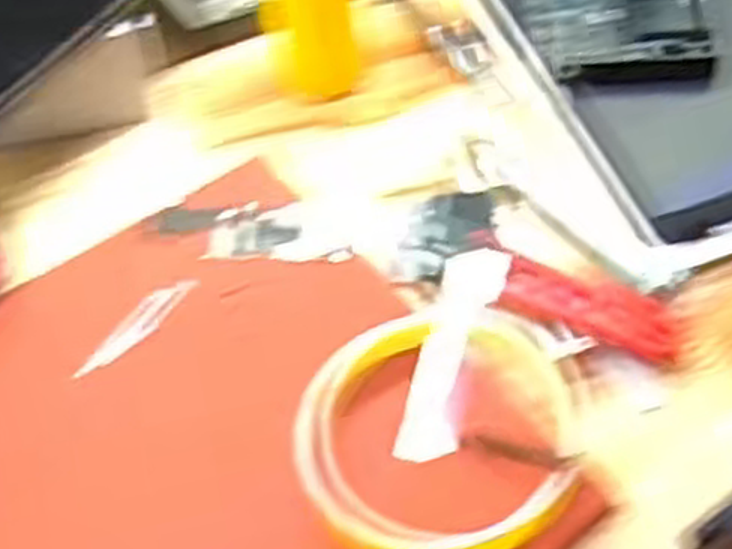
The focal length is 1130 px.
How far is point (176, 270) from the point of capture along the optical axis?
41.5cm

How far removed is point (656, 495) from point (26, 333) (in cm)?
21.4

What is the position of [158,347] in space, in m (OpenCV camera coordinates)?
(-0.066, 0.023, 0.397)

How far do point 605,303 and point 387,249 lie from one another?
8.0cm

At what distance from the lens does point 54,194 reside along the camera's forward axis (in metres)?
0.45

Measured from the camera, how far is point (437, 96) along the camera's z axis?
1.515 feet

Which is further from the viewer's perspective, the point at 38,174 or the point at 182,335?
the point at 38,174

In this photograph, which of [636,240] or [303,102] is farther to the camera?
[303,102]

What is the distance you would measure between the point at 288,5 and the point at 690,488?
0.795 ft

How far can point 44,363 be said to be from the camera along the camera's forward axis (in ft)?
1.30

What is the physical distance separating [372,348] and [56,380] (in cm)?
10.2

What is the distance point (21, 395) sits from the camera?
39.1 centimetres

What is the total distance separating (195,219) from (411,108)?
0.316ft

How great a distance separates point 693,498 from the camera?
351mm

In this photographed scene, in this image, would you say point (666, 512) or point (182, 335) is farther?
point (182, 335)

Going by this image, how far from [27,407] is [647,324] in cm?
20.2

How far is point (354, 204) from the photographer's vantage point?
0.43 m

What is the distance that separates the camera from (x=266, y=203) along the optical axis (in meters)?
0.43

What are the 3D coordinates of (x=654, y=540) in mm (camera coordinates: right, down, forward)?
(89, 82, 344)

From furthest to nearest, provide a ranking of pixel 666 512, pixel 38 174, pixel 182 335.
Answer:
1. pixel 38 174
2. pixel 182 335
3. pixel 666 512

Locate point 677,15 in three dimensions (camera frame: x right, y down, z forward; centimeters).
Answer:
(12.5, -10.5, 44.2)

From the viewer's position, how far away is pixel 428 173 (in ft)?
1.43

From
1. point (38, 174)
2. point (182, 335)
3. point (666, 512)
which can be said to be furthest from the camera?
point (38, 174)
